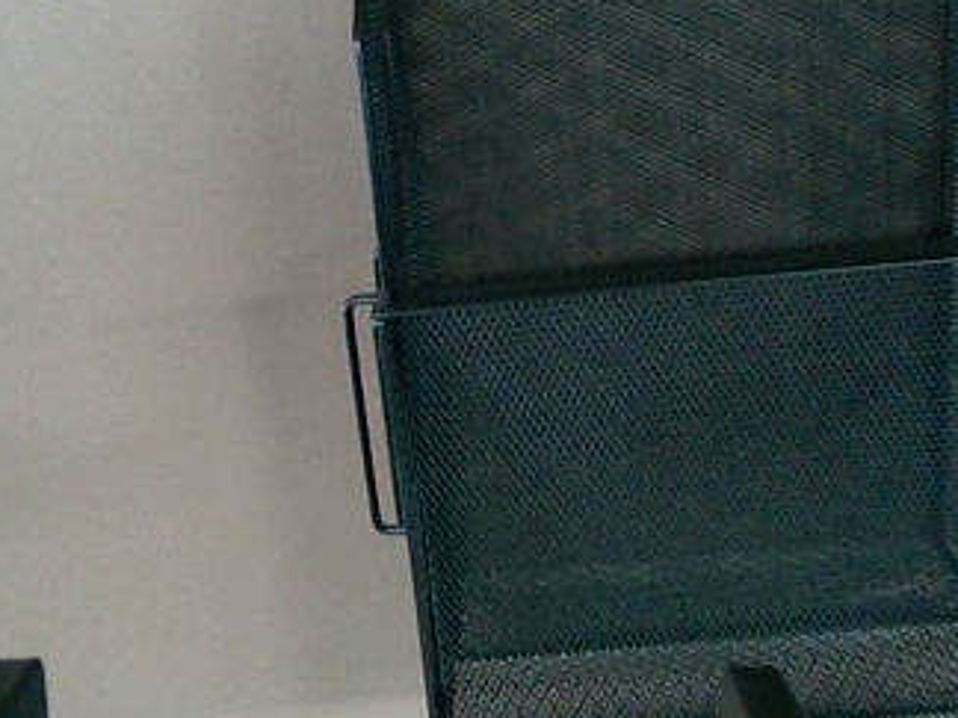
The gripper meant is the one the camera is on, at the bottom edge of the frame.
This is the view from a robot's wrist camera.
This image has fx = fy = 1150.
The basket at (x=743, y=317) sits 0.387 metres from the gripper's fingertips.
